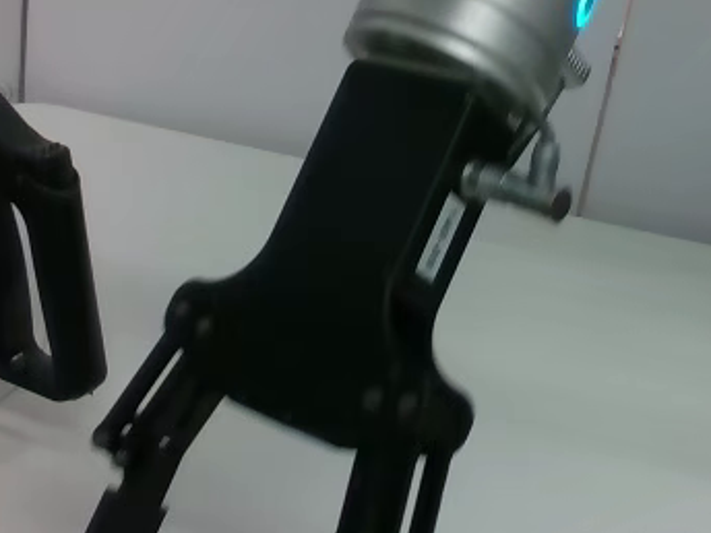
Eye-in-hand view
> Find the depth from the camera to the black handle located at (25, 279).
around 0.466 m
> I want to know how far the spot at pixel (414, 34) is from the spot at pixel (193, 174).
around 0.477 m
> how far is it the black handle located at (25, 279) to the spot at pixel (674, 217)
around 0.503 m
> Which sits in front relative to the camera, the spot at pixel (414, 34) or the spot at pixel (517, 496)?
the spot at pixel (414, 34)
